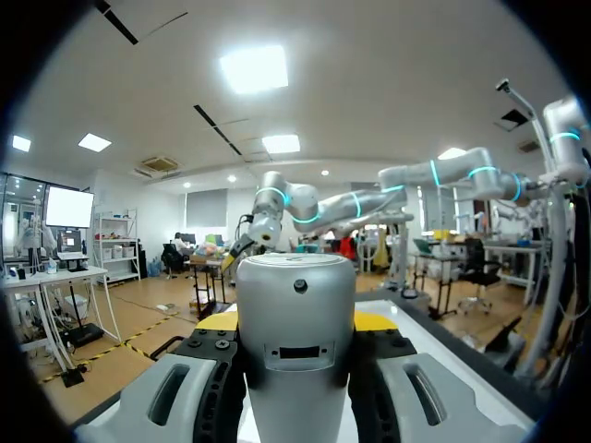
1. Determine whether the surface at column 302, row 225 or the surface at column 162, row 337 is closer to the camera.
I'd say the surface at column 302, row 225.
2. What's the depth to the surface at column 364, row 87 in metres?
1.73 m from the camera.
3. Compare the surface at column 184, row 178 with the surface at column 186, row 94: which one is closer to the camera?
The nearer one is the surface at column 186, row 94.
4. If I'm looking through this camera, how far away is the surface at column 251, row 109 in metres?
That's 2.15 m.
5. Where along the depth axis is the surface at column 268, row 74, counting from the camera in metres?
Looks like 1.46 m.
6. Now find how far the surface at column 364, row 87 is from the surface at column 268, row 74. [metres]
Best guess: 1.09 m.
